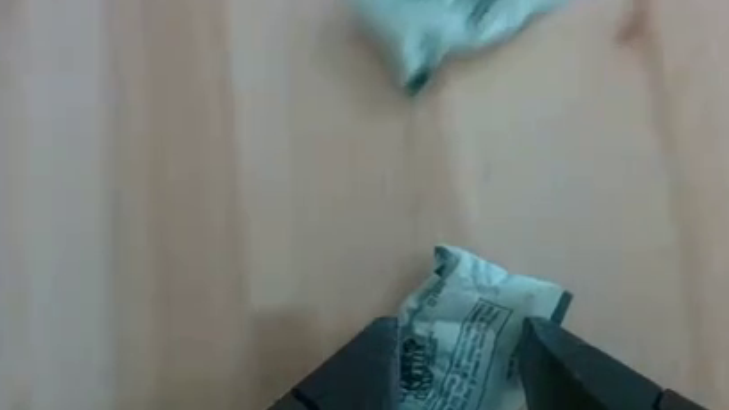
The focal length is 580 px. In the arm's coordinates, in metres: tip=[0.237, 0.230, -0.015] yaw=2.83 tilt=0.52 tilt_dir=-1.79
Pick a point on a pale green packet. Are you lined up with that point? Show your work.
Pale green packet: at (464, 314)
Where the gripper would land: (475, 348)
Error right in the image ≈ -0.002 m
Error up in the image ≈ 0.006 m
Image right, in the arm's axes = (cos(yaw), sin(yaw)) = (cos(2.83), sin(2.83)) = (-0.952, 0.307)
Image up, in the arm's axes = (-sin(yaw), cos(yaw)) = (-0.307, -0.952)
Move = error right * image right + error up * image up = -0.002 * (-0.952, 0.307) + 0.006 * (-0.307, -0.952) = (0.000, -0.006) m
Target = tip + move = (0.237, 0.230) + (0.000, -0.006) = (0.237, 0.224) m
Length of the move = sqrt(0.000^2 + (-0.006)^2) = 0.006 m
Lined up (within 0.02 m)? 0.006 < 0.02, so yes
